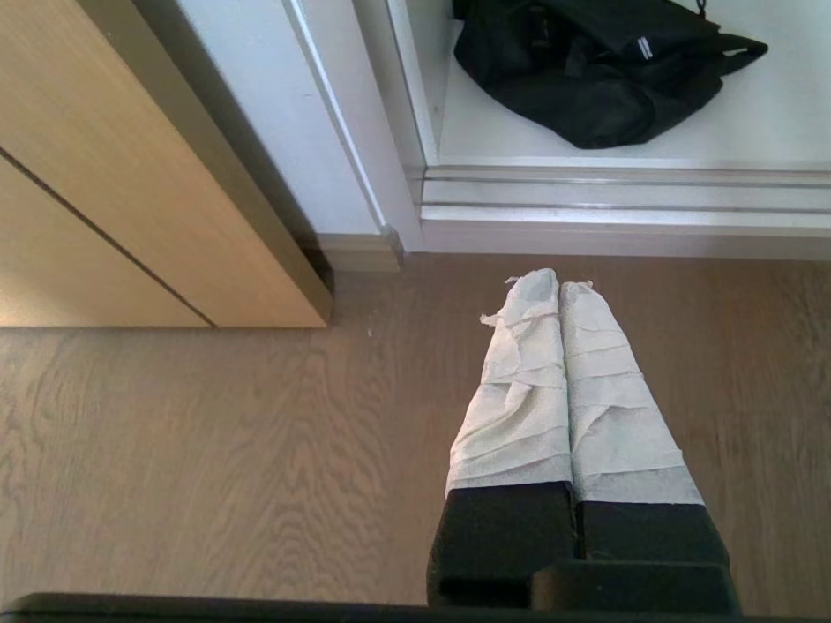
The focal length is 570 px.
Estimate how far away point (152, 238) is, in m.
0.540
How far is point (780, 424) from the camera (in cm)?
68.5
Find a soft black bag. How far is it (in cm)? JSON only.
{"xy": [605, 63], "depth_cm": 74.2}
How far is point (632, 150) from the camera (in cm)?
77.5
